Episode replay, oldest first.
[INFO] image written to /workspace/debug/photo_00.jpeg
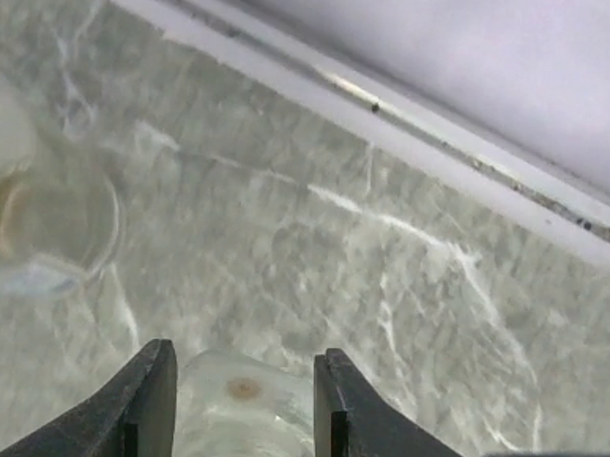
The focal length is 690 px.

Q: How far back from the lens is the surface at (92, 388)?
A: It's roughly 371 millimeters from the lens.
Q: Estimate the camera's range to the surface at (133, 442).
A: Depth: 98 millimeters.
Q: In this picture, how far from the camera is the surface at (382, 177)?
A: I'd estimate 392 millimeters.
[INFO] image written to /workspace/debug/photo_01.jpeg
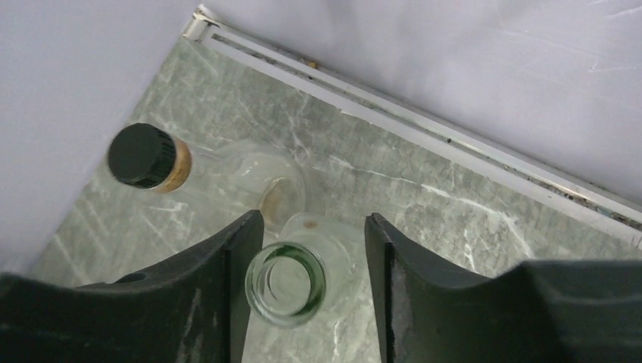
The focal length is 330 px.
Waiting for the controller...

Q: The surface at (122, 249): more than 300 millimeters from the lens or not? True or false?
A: true
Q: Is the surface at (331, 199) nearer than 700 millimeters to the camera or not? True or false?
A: true
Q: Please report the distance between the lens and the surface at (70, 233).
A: Close to 435 millimeters.
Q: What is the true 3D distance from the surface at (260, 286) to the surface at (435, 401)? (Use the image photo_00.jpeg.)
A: Around 113 millimeters, point to point.
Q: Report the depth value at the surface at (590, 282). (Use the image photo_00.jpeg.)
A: The surface at (590, 282) sits about 373 millimeters away.
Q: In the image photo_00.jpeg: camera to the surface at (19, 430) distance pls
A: Close to 368 millimeters.
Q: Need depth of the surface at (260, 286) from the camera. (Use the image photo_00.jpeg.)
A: It's roughly 380 millimeters from the lens.
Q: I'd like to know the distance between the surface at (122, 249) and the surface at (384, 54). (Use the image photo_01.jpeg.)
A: Best guess: 397 millimeters.
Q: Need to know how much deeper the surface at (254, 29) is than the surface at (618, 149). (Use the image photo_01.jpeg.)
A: The surface at (254, 29) is 160 millimeters farther back.
